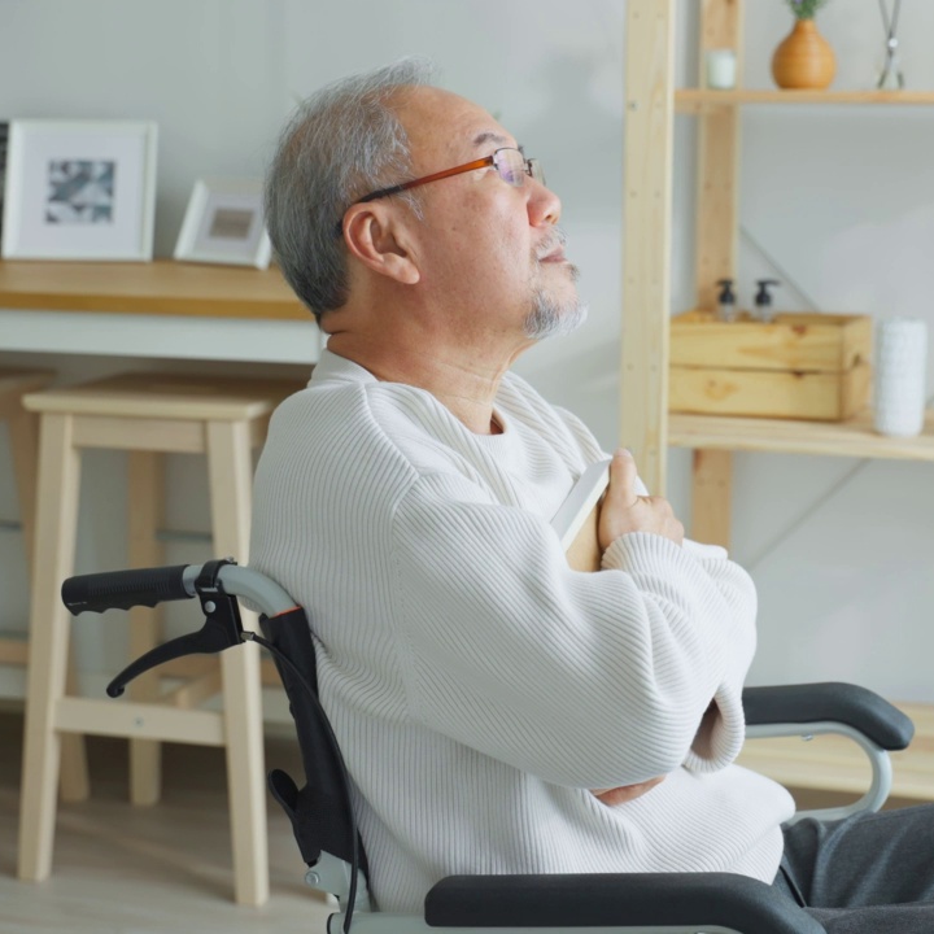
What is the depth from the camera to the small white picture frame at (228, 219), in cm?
288.9
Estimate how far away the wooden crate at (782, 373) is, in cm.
254.5
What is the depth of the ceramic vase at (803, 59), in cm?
249.6
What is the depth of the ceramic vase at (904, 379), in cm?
243.2
